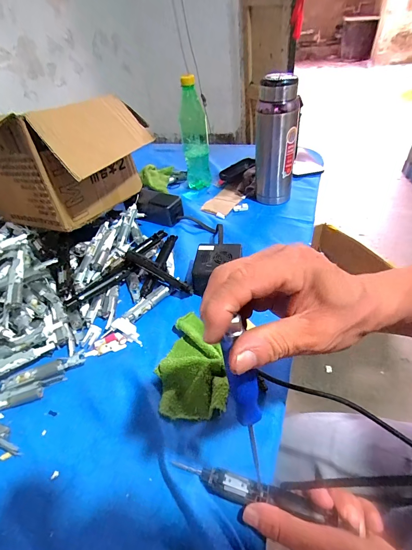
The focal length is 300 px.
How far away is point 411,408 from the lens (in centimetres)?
94.3

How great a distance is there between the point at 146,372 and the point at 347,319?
267mm

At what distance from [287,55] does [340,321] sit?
1757 mm

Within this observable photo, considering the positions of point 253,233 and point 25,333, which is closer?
point 25,333

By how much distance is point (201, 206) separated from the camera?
2.224 feet

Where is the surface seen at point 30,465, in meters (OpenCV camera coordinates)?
(-0.188, 0.204, 0.318)

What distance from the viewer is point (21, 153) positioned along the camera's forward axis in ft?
1.499

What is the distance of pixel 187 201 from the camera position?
2.255ft

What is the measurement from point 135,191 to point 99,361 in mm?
376

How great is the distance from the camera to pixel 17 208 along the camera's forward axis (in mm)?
547

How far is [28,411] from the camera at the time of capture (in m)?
0.361

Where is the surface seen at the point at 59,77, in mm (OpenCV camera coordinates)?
(-683, -915, 1377)

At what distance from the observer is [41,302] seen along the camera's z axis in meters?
0.461

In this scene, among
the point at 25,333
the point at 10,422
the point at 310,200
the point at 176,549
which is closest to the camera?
the point at 176,549

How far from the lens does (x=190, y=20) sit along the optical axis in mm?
1621

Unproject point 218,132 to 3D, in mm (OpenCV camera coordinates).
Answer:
(84, -942, 1954)

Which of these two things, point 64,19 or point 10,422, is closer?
point 10,422

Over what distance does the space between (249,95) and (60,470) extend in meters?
2.075

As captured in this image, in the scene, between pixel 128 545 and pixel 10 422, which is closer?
pixel 128 545

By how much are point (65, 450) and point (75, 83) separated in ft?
5.523

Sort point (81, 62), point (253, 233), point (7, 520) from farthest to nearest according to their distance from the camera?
1. point (81, 62)
2. point (253, 233)
3. point (7, 520)

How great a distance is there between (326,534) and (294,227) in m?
0.461

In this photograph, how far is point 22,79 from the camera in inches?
46.74
